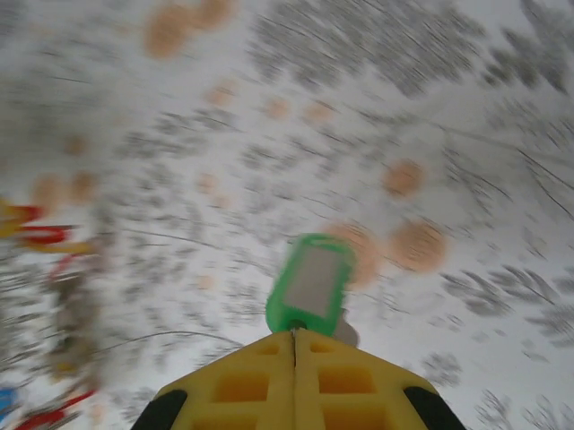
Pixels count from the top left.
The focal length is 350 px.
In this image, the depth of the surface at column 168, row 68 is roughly 26.5 centimeters.
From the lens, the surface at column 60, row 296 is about 27.8 centimeters away.
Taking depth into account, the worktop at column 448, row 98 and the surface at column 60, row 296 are 31.3 centimeters apart.
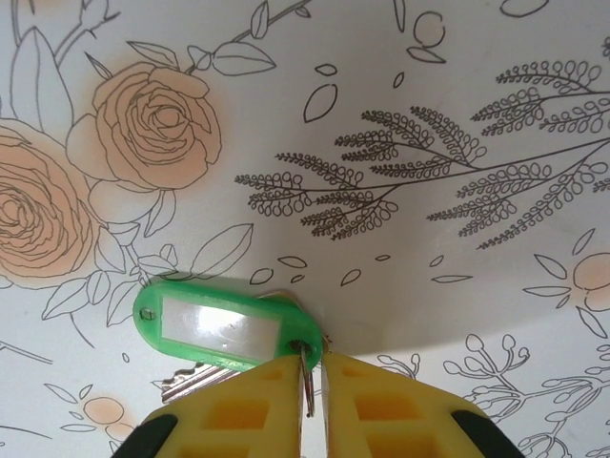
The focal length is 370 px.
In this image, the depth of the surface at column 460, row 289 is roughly 9.0 centimeters.
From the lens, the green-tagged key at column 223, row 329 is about 9.5 centimeters away.
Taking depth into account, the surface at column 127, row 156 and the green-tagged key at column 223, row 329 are 4.7 centimeters apart.
